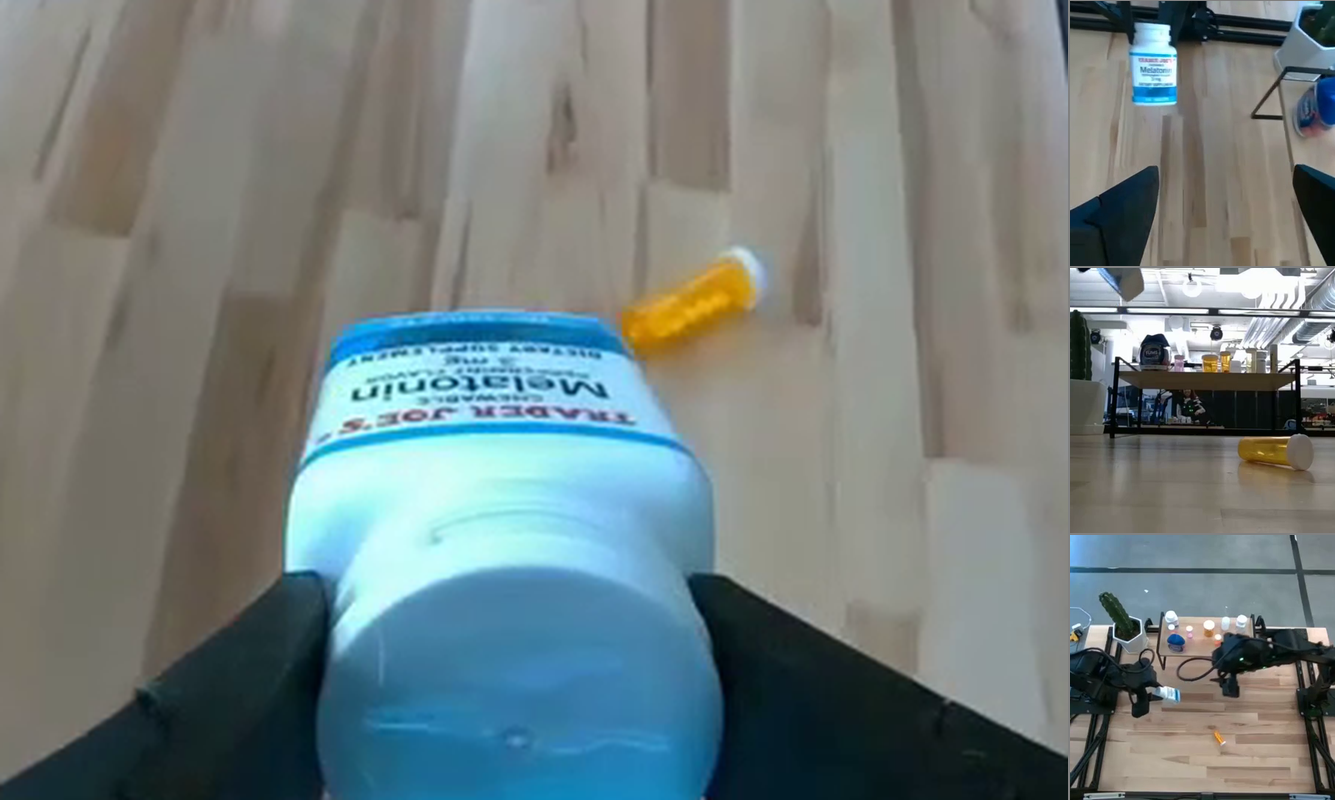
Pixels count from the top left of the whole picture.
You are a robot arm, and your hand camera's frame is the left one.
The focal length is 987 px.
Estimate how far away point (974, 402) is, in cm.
43.6
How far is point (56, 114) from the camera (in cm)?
44.3
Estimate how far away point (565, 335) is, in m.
0.134
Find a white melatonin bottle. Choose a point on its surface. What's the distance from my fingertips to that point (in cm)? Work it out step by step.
Where the fingertips would meet: at (524, 625), depth ≈ 11.0 cm
White melatonin bottle: at (502, 575), depth ≈ 8.6 cm
Ahead = object depth − fingertip depth = 8.6 − 11.0 = -2.4 cm
Right of the fingertips ≈ -0.4 cm
Down from the fingertips ≈ -0.8 cm
Distance = √(ahead² + right² + down²) = √((-2.4)² + (-0.4)² + (-0.8)²) = 2.6 cm
